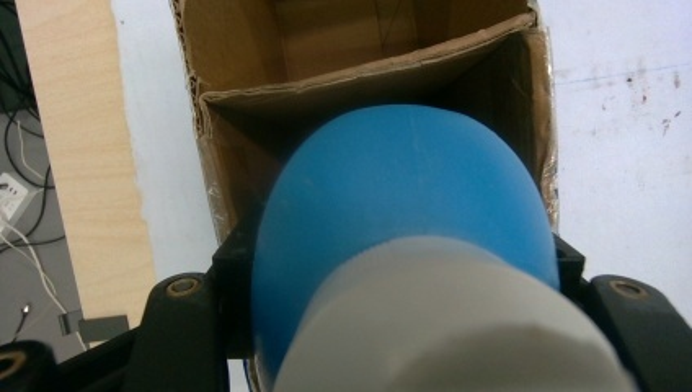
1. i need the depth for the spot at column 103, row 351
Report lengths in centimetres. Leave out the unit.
7.8
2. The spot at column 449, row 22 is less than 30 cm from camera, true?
yes
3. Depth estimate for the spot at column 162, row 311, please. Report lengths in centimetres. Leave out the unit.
7.4
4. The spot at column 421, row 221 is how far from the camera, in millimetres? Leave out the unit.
78
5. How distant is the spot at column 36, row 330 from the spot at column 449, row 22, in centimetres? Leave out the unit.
133.8
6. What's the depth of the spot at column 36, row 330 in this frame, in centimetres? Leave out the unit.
100.6
